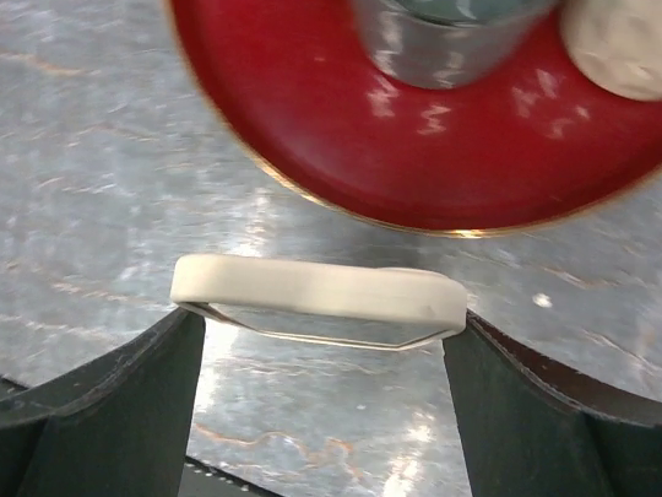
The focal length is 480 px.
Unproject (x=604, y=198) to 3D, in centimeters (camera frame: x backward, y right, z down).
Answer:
(-21.7, 12.5, -2.3)

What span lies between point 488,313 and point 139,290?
0.631ft

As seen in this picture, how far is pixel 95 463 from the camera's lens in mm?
77

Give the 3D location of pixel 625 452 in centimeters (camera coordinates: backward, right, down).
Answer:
(-5.8, 3.6, 2.5)

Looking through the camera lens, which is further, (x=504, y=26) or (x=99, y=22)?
(x=99, y=22)

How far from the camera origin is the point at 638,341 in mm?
241

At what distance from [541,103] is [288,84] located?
130 mm

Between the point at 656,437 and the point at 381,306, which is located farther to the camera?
the point at 381,306

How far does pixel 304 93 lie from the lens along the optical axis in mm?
253

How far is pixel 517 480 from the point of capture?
0.09 m

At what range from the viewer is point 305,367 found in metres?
0.26

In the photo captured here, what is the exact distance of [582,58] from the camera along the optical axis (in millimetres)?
224

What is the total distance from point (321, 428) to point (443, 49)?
19.7cm

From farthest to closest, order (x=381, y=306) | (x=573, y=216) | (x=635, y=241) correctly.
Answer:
(x=635, y=241), (x=573, y=216), (x=381, y=306)

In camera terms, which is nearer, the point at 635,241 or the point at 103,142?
the point at 635,241

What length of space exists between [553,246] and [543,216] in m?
0.03

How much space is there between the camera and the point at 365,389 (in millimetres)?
257

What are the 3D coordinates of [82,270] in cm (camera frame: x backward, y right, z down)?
(-27.5, -14.3, 1.3)

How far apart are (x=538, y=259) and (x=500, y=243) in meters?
0.02

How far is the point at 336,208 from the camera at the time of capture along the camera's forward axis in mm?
230

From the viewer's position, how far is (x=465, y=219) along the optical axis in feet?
0.78

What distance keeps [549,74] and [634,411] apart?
214 mm

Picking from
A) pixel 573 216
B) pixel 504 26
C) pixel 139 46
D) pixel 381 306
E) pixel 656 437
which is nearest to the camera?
pixel 656 437
